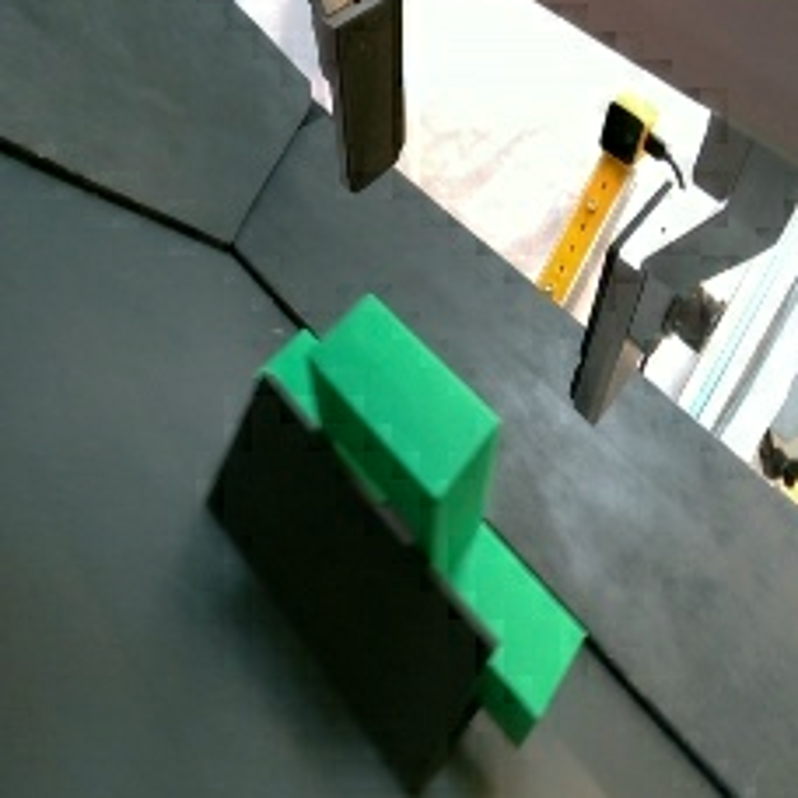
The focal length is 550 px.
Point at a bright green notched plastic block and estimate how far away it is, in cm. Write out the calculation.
Position in the image: (421, 435)
Opposite edges: (362, 470), (465, 386)
Span in the image = sqrt((465 - 362)^2 + (470 - 386)^2) = 133 px
Real span: about 4.3 cm
Distance = focal length * real span / span in the image = 550 * 4.3 / 133 = 17.8 cm
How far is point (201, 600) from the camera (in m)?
0.185
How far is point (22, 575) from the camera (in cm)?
14.9
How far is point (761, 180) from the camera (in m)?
0.086
